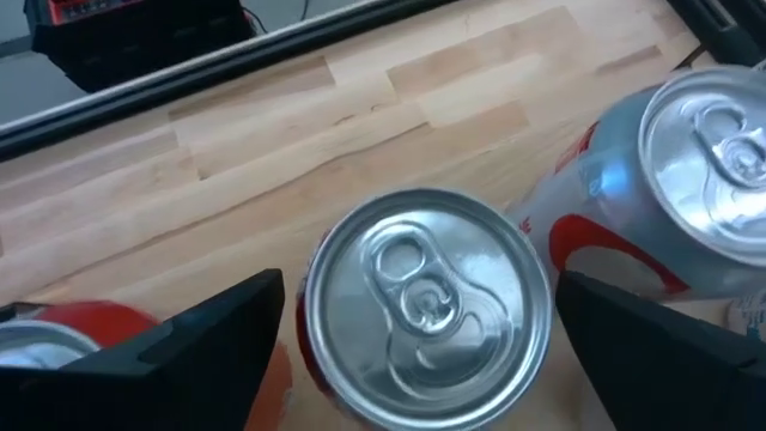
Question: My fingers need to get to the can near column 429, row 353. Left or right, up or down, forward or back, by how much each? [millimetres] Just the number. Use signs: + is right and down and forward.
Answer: [0, 7, -20]

